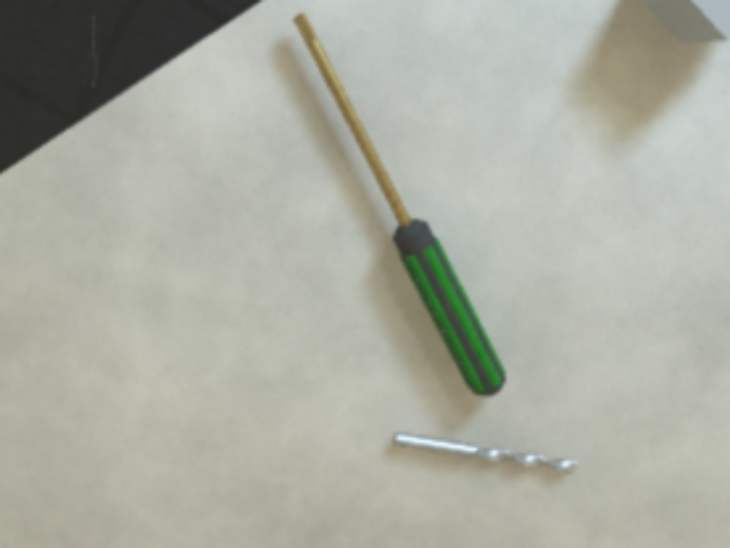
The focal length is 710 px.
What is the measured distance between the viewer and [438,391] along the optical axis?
0.290 meters

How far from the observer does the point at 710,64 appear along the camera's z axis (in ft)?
0.856

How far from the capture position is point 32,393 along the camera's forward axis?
28.0 cm

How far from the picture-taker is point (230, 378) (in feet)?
0.929

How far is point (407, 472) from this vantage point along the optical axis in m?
0.300

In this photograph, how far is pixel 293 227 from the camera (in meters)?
0.268

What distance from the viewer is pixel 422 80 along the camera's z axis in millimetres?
256

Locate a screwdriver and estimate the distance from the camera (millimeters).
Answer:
[420, 254], 258 millimeters

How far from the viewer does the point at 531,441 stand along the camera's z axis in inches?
11.77
